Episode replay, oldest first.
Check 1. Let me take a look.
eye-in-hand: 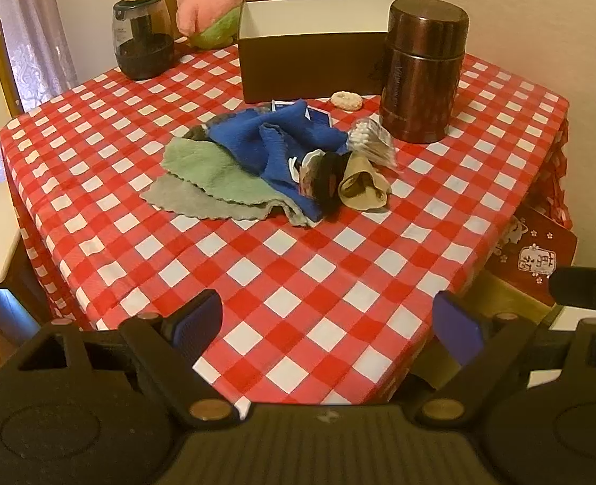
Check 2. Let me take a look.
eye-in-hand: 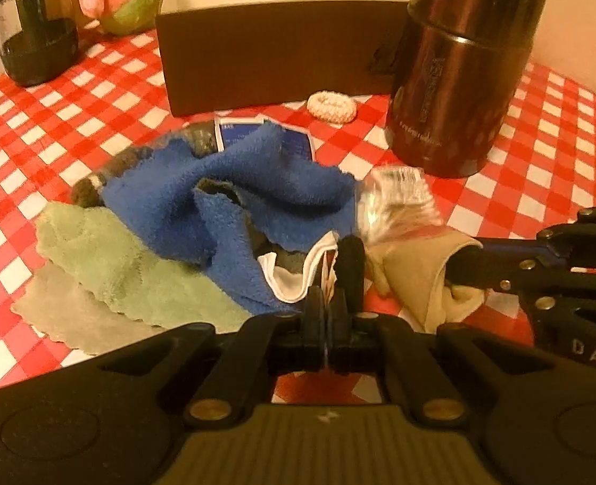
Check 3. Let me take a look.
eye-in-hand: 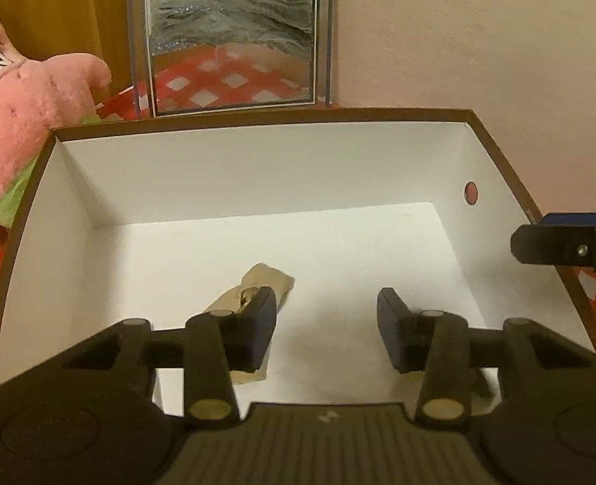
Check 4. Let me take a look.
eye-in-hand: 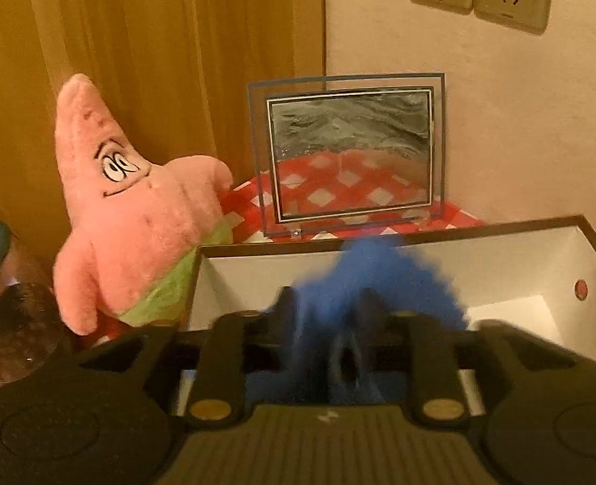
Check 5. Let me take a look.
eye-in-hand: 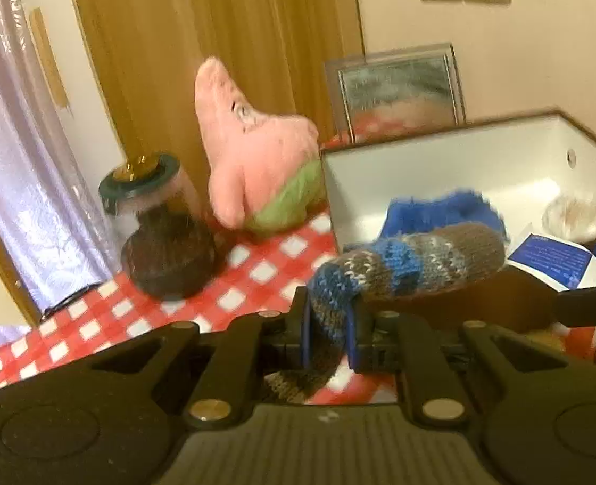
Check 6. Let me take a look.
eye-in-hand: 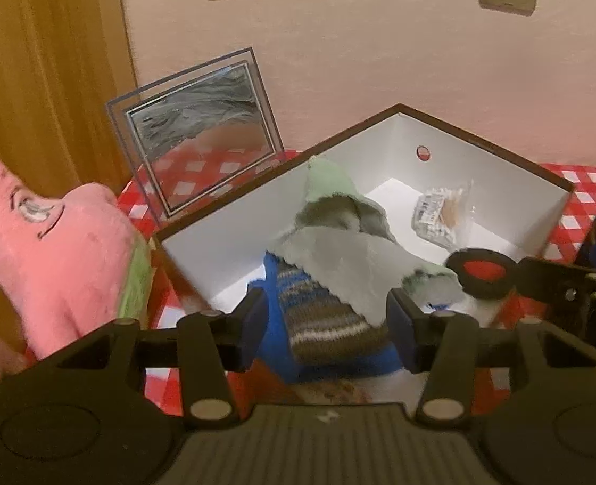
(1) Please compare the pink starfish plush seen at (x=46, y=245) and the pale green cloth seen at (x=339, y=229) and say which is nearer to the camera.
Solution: pink starfish plush
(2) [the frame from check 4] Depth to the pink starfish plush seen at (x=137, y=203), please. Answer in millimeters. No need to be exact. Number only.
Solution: 319
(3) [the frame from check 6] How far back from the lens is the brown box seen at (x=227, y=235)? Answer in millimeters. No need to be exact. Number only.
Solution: 382
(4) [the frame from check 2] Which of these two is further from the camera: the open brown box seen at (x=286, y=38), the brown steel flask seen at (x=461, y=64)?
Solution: open brown box
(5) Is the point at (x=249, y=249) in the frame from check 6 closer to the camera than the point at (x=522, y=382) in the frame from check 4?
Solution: no
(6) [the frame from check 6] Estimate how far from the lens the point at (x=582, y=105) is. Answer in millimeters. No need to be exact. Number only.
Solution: 484
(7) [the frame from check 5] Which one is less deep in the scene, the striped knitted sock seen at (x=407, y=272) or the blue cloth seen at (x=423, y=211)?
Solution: striped knitted sock
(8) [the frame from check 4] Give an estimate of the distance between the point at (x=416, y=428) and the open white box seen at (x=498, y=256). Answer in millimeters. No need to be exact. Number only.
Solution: 307
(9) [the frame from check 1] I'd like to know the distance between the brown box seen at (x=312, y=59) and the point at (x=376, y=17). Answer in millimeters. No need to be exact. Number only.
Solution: 293
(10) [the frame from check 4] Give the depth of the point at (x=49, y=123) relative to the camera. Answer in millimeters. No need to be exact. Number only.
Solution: 327
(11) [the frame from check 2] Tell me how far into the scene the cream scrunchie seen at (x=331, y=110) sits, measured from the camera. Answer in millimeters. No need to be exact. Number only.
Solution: 384
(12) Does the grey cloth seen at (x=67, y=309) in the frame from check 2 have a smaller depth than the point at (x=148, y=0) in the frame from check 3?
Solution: yes
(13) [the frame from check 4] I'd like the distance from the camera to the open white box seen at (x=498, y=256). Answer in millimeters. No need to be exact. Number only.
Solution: 319
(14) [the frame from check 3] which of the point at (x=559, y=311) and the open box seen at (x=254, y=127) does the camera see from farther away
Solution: open box seen at (x=254, y=127)
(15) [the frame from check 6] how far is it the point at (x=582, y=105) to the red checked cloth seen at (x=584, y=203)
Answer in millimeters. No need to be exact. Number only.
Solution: 160
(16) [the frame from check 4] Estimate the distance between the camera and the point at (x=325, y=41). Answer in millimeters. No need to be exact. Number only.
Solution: 523
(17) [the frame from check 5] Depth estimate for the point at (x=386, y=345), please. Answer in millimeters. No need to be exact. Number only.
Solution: 97
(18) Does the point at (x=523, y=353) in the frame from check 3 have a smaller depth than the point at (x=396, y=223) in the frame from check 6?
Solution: yes
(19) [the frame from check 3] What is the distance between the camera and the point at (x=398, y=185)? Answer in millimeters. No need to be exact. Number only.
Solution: 355
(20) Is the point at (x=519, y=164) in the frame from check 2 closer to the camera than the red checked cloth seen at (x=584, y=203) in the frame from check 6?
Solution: yes
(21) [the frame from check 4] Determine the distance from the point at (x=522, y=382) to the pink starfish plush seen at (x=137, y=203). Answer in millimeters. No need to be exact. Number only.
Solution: 318
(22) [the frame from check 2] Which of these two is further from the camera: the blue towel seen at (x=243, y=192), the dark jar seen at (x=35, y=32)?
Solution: dark jar
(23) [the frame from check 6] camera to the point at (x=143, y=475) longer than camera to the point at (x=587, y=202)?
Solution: no
